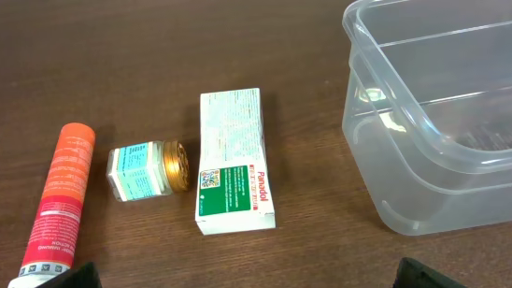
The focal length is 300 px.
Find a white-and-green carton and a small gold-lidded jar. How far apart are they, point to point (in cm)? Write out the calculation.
White-and-green carton: at (234, 160), depth ≈ 21.5 cm
Small gold-lidded jar: at (145, 170), depth ≈ 21.2 cm
Difference in the image plane ≈ 6.2 cm
Depth difference = 21.5 − 21.2 = 0.3 cm
Total distance = √(difference in the image plane² + depth difference²) = √(6.2² + 0.3²) = 6.2 cm
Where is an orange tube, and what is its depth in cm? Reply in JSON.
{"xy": [54, 208], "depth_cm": 21.0}
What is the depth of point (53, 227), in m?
0.201
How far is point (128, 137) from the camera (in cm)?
27.8
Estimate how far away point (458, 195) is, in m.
0.165
